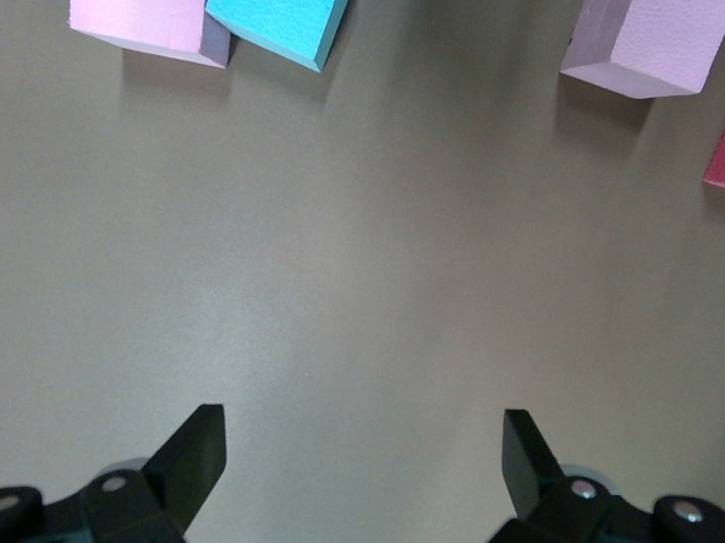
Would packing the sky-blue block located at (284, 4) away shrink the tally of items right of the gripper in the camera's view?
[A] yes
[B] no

[B]

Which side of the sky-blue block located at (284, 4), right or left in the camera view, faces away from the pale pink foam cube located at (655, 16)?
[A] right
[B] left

[B]

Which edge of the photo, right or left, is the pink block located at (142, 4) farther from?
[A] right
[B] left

[A]

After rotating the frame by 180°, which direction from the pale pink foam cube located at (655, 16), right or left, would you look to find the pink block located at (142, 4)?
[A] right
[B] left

[A]

